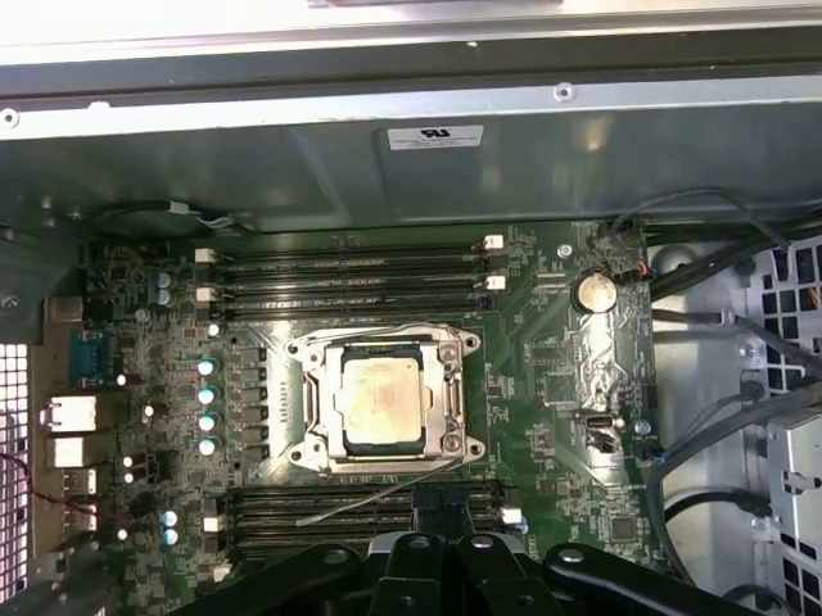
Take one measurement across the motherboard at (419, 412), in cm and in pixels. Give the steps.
Real span: about 28.7 cm
Opposite edges: (88, 432), (654, 398)
Span in the image = sqrt((654 - 88)^2 + (432 - 398)^2) = 567 px
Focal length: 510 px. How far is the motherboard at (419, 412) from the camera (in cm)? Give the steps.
Distance = focal length * real span / span in the image = 510 * 28.7 / 567 = 25.8 cm
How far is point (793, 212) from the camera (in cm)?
26.7
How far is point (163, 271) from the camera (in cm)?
27.6
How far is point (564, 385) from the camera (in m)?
0.267
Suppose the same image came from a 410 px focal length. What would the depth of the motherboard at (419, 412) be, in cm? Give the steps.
Distance = focal length * real span / span in the image = 410 * 28.7 / 567 = 20.8 cm
